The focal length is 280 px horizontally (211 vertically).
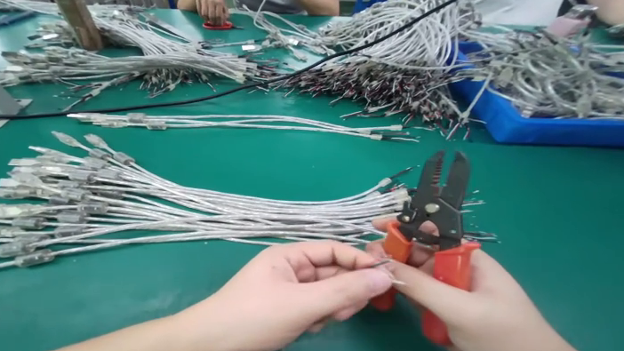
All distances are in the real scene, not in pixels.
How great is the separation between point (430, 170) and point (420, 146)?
11.27 inches

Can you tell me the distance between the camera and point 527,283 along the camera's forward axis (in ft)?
1.25

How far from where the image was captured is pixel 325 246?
0.19 m

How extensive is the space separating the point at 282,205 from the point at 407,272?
16.2 cm

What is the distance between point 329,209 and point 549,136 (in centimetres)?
38.3

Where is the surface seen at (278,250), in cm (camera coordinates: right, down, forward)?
(-2.4, 6.8, 18.2)

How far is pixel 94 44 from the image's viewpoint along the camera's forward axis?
57.3cm

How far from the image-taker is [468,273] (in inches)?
7.24

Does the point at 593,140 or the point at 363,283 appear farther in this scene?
the point at 593,140

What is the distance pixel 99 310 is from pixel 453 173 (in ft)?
1.06

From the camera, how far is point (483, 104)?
1.779ft

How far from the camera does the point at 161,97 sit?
471 mm

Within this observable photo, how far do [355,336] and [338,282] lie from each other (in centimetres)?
11.9

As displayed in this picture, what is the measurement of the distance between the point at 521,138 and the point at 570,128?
0.06m

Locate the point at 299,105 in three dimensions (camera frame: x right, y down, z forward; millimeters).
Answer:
(-29, -171, 528)

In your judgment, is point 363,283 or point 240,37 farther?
point 240,37

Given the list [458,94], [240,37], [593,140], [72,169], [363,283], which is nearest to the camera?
[363,283]

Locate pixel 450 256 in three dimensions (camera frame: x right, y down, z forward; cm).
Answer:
(8.2, 6.6, 18.2)

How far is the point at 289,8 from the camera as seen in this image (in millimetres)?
996

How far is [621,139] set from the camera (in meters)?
0.48

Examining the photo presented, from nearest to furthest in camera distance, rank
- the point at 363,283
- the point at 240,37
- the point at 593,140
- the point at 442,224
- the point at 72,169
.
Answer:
the point at 363,283, the point at 442,224, the point at 72,169, the point at 593,140, the point at 240,37

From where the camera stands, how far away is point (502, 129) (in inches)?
19.42
